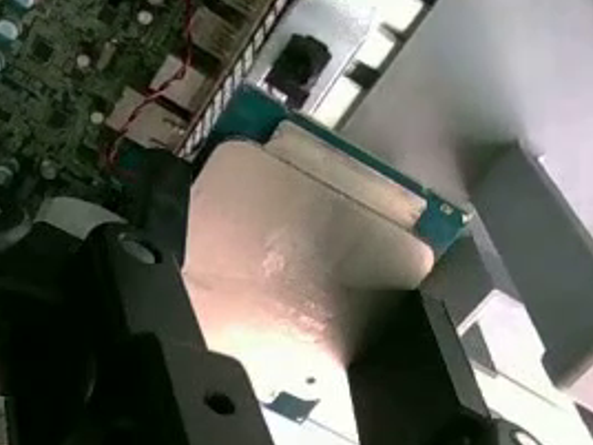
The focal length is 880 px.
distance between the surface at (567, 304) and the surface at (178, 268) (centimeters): 19.4
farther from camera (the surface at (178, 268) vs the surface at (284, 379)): surface at (284, 379)
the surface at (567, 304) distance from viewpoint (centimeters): 28.1
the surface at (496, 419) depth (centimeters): 12.2
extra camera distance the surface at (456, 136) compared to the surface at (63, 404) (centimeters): 27.1
